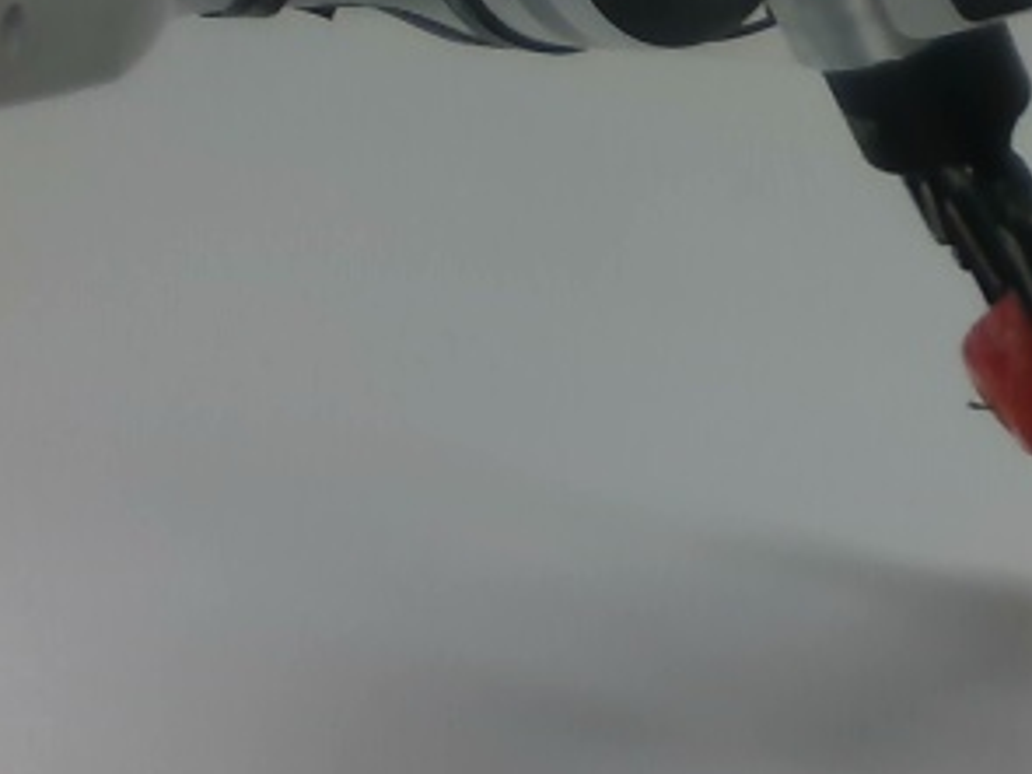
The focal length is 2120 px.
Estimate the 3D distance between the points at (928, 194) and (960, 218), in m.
0.03
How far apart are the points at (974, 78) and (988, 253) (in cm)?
7.7
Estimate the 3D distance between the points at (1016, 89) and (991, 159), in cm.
2.9
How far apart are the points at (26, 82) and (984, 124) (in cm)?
37.5
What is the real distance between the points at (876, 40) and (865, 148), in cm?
6.3
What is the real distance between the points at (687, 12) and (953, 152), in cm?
15.2
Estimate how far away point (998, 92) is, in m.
0.82
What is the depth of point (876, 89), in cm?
81.2
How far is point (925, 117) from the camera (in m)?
0.81
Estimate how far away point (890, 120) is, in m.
0.82
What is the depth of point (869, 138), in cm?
83.2
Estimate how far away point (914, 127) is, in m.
0.82
